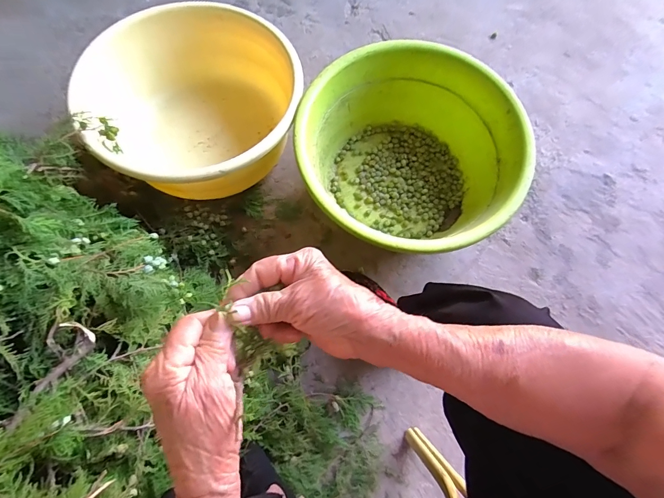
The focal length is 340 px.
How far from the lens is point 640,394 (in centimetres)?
21.8

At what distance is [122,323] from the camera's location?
0.54m

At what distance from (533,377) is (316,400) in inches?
20.18

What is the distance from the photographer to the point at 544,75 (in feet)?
3.13

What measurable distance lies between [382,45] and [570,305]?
68.7 cm

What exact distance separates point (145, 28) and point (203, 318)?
76.3 centimetres

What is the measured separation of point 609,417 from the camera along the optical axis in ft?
0.74

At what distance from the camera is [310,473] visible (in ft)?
2.08

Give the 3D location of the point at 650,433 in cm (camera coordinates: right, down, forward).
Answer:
(19.5, 11.3, 21.1)

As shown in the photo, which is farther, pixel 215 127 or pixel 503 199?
pixel 215 127

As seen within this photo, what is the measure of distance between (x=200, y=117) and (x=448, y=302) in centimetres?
74.7

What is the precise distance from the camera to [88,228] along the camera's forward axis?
0.57 meters

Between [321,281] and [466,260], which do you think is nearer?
[321,281]

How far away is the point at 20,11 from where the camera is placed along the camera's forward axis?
92.4 centimetres

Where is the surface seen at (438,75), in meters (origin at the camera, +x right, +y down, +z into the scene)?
(0.228, -0.373, 0.741)

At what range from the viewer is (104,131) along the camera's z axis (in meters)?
0.64

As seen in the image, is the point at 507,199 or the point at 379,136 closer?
the point at 507,199

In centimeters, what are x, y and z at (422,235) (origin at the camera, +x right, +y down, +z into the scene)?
(20.5, -3.0, 77.7)

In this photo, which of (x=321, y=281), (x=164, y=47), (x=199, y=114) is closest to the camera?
(x=321, y=281)

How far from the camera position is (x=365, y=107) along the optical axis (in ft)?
2.69

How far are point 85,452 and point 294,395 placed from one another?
32.1cm

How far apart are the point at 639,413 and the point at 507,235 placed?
63.4 cm

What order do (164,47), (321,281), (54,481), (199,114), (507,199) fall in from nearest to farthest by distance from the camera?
(321,281) < (54,481) < (507,199) < (164,47) < (199,114)
